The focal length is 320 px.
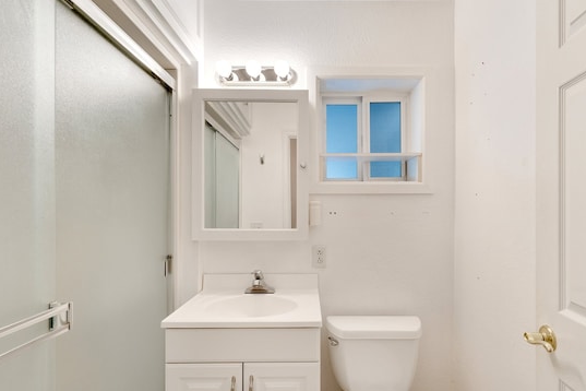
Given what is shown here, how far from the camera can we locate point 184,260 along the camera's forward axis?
5.66 ft

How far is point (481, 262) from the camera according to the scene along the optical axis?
1423 millimetres

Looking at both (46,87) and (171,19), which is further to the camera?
(171,19)

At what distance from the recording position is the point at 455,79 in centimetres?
173

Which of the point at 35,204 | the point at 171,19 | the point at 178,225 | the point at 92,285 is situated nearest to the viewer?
the point at 35,204

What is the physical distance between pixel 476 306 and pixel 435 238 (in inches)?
15.7

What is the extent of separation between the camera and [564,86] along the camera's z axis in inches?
29.5

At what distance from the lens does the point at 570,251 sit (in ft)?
2.36

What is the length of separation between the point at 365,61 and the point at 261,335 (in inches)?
57.9

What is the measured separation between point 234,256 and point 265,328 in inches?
21.8

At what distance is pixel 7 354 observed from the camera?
0.76 meters

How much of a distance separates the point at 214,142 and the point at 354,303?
115 cm

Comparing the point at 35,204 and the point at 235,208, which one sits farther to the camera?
the point at 235,208

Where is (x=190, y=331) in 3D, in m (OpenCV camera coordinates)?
(-0.41, 0.55, 1.32)

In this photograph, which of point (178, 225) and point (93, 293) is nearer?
point (93, 293)

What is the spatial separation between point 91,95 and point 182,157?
683 millimetres

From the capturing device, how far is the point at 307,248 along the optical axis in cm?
177

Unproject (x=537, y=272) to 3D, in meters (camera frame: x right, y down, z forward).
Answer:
(0.67, 0.21, 0.84)

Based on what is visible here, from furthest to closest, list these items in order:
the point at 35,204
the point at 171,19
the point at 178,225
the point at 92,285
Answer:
the point at 178,225, the point at 171,19, the point at 92,285, the point at 35,204

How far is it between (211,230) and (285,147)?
583mm

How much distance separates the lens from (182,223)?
5.67ft

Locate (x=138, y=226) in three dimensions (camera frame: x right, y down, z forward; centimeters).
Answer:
(-63, 13, 136)

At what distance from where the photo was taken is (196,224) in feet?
5.58
